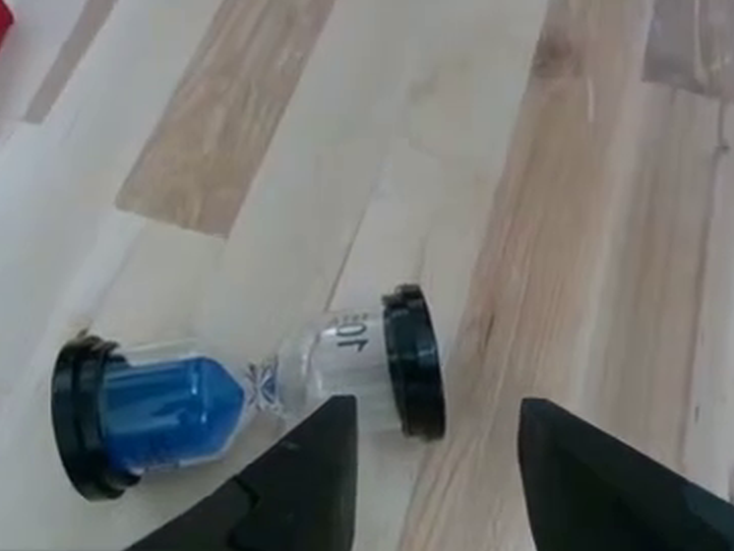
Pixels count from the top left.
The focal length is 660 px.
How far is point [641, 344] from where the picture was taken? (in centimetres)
21.7 cm
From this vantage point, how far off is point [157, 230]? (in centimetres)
24.0 cm
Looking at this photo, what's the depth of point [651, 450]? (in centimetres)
20.2 cm
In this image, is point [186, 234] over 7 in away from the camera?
Yes
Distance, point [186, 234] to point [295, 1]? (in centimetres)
11.9 cm
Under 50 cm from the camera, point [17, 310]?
Yes
